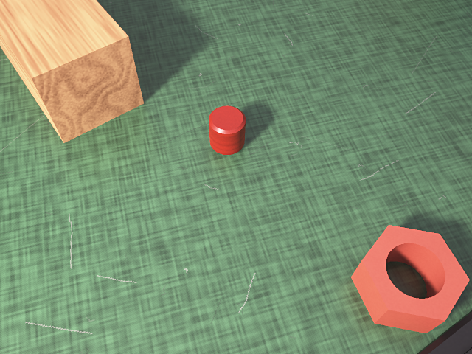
Prompt: If I'm looking through this camera, how far away is the cylinder seen at (x=227, y=130) (cm)? A rough figure will do. Tell me briefly.
Response: Maybe 23 cm.

Prompt: Is it point (x=256, y=139) or the nut seen at (x=426, y=263) that's farther from the camera? Tell me briefly.
Response: Point (x=256, y=139) sits farther back.

Prompt: Find the depth of point (x=468, y=266). Give it in cm. A rough figure will do. Tell me briefly.
Response: Close to 21 cm.

Prompt: Measure how far the nut seen at (x=426, y=263) and the cylinder seen at (x=227, y=130) are from each other. Give it in cm. A rough figure will do. Tell me briefly.
Response: The distance is about 11 cm.

Prompt: distance from camera to point (x=48, y=77) (cm)? A rough figure will do. Tell me briefly.
Response: About 21 cm.

Prompt: How far away from the viewer does point (x=370, y=122) sit (cm)? A rough figure will do. Tell me briefly.
Response: Maybe 26 cm.

Prompt: Where along the depth axis is point (x=68, y=130), counting from the camera (cm)? A rough figure will do. Tell me briefly.
Response: I'd estimate 24 cm.

Prompt: Work out how far point (x=432, y=264) is from the camera's viewpoint. Give it in cm. A rough figure will do. Tell me briefly.
Response: 20 cm.

